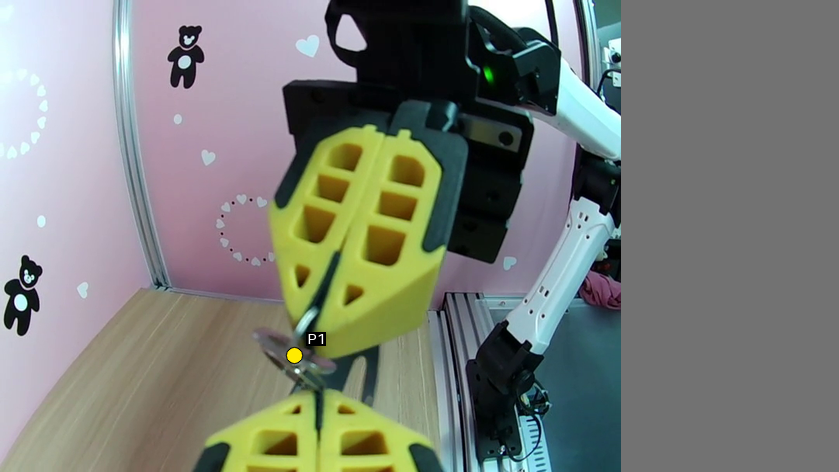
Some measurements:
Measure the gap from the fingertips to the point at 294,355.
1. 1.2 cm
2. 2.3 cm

2

